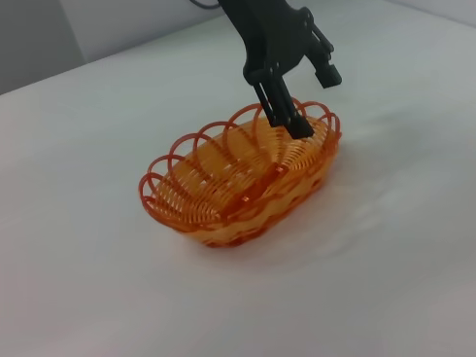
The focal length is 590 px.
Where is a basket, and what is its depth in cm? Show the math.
Location: (242, 177)
Edges: (153, 218), (339, 129)
Apparent span = sqrt((339 - 153)^2 + (218 - 129)^2) = 206 px
True span ≈ 16.3 cm
Distance = focal length * true span / apparent span = 590 * 16.3 / 206 = 46.7 cm
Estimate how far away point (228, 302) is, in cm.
38.5
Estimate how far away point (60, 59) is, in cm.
119.6
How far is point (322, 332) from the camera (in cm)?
34.7
